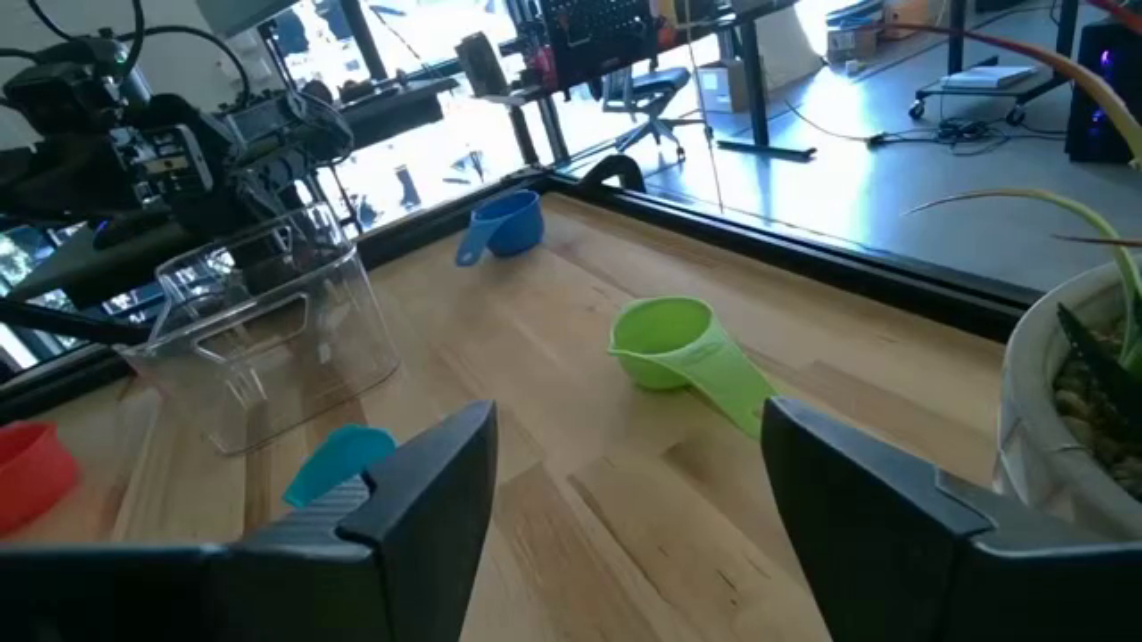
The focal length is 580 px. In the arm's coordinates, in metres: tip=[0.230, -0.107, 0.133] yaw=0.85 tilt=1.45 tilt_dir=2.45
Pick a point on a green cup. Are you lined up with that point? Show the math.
Green cup: at (696, 355)
Going straight down, the gripper lands: below the image
Offset right in the image ≈ 0.026 m
Offset up in the image ≈ 0.193 m
Image right, in the arm's axes = (cos(yaw), sin(yaw)) = (cos(0.85), sin(0.85)) = (0.660, 0.751)
Image up, in the arm's axes = (-sin(yaw), cos(yaw)) = (-0.751, 0.660)
Move = offset right · image right + offset up · image up = 0.026 · (0.660, 0.751) + 0.193 · (-0.751, 0.660) = (-0.128, 0.147) m
Target = tip + move = (0.230, -0.107) + (-0.128, 0.147) = (0.102, 0.040) m
Length of the move = √((-0.128)² + 0.147²) = 0.195 m
Lined up (within 0.02 m)? 0.195 ≥ 0.02, so no
